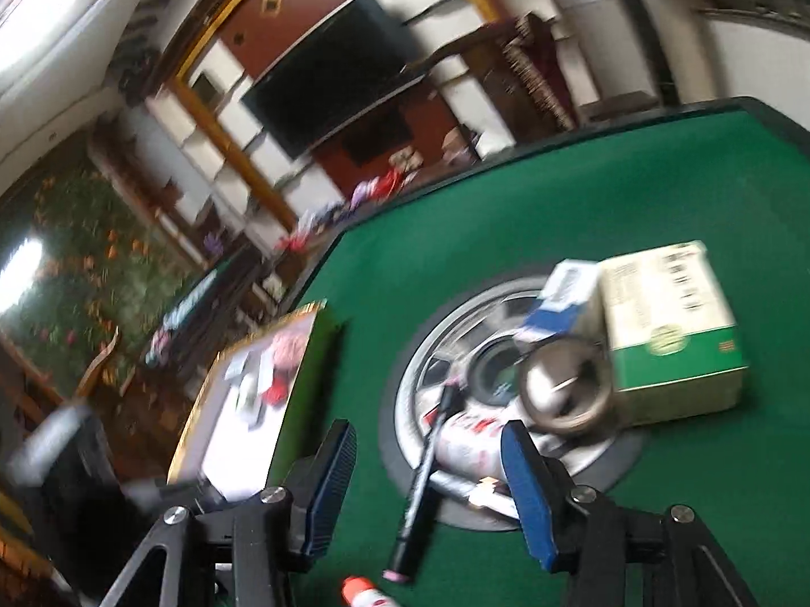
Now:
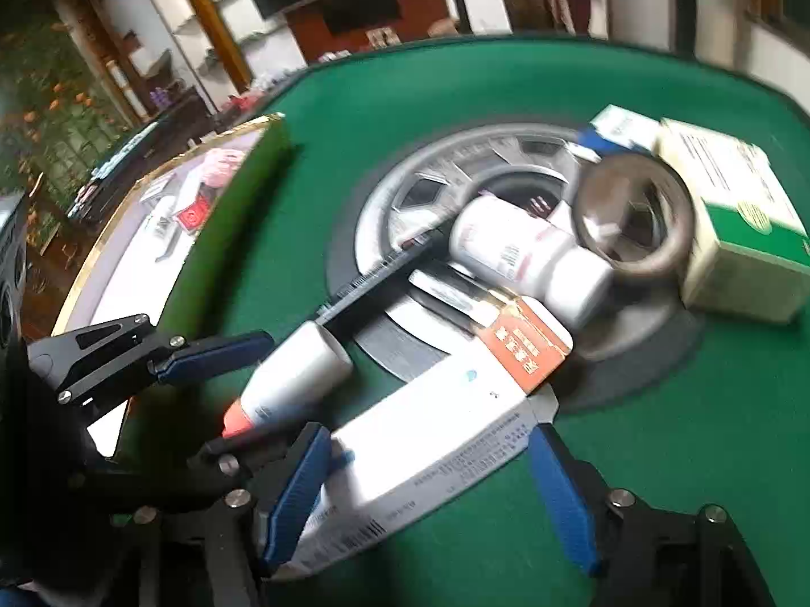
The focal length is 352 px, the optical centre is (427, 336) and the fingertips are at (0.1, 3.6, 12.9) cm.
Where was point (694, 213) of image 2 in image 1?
[612, 367]
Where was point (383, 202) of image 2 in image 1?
[410, 384]
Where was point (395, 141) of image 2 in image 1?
[415, 320]
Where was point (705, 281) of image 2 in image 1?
[628, 414]
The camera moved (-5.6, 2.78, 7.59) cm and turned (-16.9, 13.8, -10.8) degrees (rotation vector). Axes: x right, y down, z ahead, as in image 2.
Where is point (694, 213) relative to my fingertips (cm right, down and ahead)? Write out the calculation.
Same point in image 1: (612, 367)
Lens distortion: too large to triangulate
Estimated depth ≈ 11.2 cm
Right of the camera ≈ 11.5 cm
Down from the camera ≈ -5.3 cm
Offset = (right, down, depth) - fingertips = (11.5, -5.3, 11.2) - (0.1, 3.6, 12.9) = (11.4, -8.9, -1.7) cm
Between the fingers? no
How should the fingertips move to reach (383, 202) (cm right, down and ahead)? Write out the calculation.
Same point in image 1: (410, 384)
Lens distortion: too large to triangulate
Estimated depth ≈ 20.9 cm
Right of the camera ≈ -2.8 cm
Down from the camera ≈ -8.5 cm
Offset = (right, down, depth) - fingertips = (-2.8, -8.5, 20.9) - (0.1, 3.6, 12.9) = (-2.9, -12.1, 8.0) cm
Between the fingers? no
